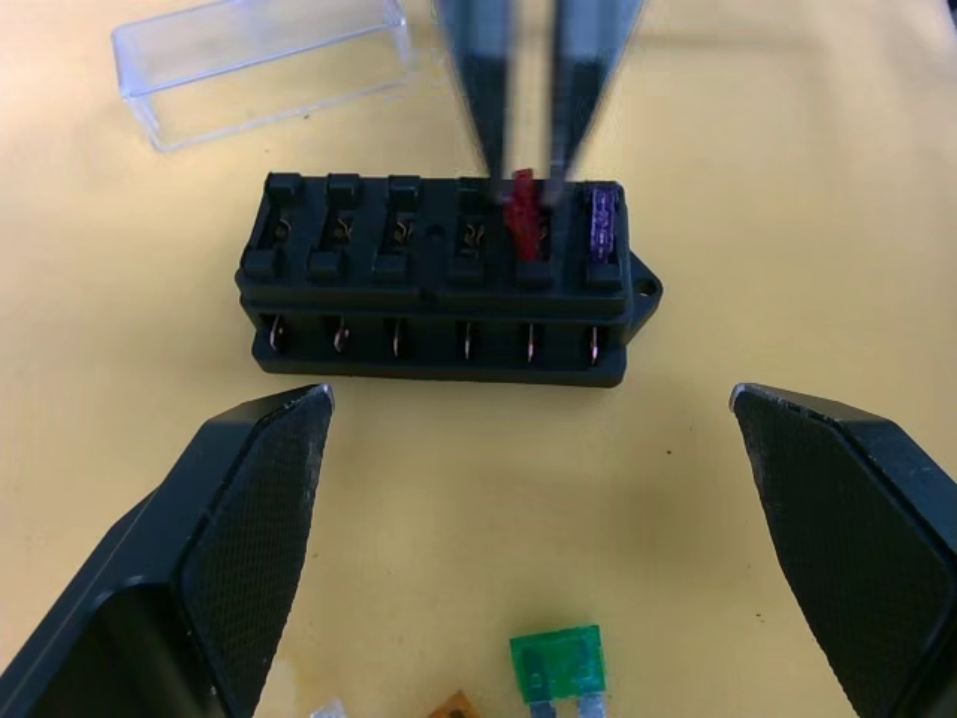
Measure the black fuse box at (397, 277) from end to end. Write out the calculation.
Actual size ≈ 9.8 cm
Opposite edges: (238, 272), (661, 286)
Size in the image = √((661 - 238)² + (286 - 272)²) = 423 px
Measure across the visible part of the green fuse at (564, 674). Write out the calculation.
Actual size ≈ 1.6 cm
Opposite edges: (518, 681), (602, 670)
Size in the image = √((602 - 518)² + (681 - 670)²) = 85 px
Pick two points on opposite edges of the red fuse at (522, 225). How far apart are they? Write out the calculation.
Actual size ≈ 1.9 cm
Opposite edges: (519, 171), (524, 261)
Size in the image = √((524 - 519)² + (261 - 171)²) = 90 px
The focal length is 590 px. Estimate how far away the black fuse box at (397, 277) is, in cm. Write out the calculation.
Distance from the camera = focal length · actual size / size in the image = 590 · 9.8 / 423 = 13.7 cm
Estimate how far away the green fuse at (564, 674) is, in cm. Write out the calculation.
Distance from the camera = focal length · actual size / size in the image = 590 · 1.6 / 85 = 11.1 cm
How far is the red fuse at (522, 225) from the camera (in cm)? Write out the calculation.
Distance from the camera = focal length · actual size / size in the image = 590 · 1.9 / 90 = 12.5 cm
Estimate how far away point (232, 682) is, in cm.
6.5
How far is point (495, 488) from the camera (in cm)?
13.0
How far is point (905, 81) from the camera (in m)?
0.18
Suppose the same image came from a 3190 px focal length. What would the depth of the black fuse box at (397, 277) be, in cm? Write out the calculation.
Distance from the camera = focal length · actual size / size in the image = 3190 · 9.8 / 423 = 73.9 cm
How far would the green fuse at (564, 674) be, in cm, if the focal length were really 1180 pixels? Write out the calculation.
Distance from the camera = focal length · actual size / size in the image = 1180 · 1.6 / 85 = 22.2 cm
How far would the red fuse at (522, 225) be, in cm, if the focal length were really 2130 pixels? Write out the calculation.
Distance from the camera = focal length · actual size / size in the image = 2130 · 1.9 / 90 = 45.0 cm
